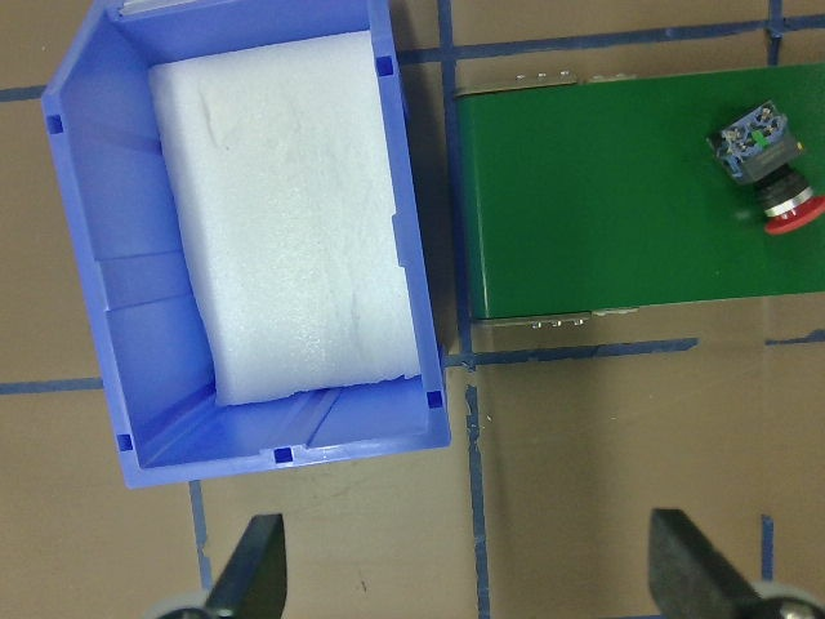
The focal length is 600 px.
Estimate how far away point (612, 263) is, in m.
0.40
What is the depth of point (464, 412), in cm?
49.5
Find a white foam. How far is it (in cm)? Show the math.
Position in the image: (273, 138)
Opposite edges: (258, 47), (315, 388)
Size in the image = sqrt((315 - 258)^2 + (388 - 47)^2) = 346 px
Physical size ≈ 25.4 cm
Depth = focal length * physical size / size in the image = 600 * 25.4 / 346 = 44.0 cm
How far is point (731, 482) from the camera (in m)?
0.49
